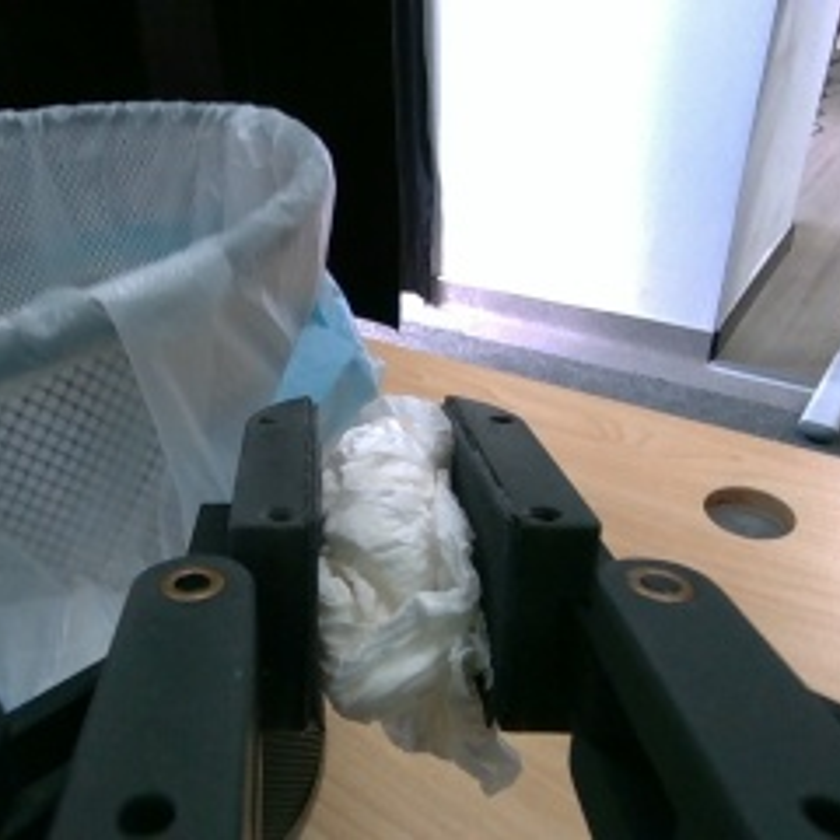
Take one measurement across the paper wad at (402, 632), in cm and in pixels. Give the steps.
True size ≈ 4.4 cm
Edge pixels: (360, 423), (428, 755)
Apparent size = √((428 - 360)² + (755 - 423)²) = 339 px
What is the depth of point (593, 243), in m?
1.779
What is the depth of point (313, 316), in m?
0.205
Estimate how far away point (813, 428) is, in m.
1.474
